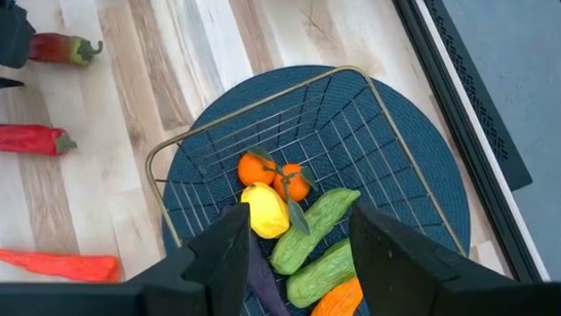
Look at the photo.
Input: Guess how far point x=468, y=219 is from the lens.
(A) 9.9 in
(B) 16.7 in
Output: B
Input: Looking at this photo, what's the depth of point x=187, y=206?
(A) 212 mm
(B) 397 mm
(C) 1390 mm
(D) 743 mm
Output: B
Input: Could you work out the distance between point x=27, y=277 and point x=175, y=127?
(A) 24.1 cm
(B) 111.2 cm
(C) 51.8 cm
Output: A
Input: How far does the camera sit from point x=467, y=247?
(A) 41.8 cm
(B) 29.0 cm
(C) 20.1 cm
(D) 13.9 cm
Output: A
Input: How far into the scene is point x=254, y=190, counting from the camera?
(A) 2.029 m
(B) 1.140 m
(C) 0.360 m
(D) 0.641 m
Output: C
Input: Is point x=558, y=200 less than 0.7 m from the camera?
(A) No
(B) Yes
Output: A
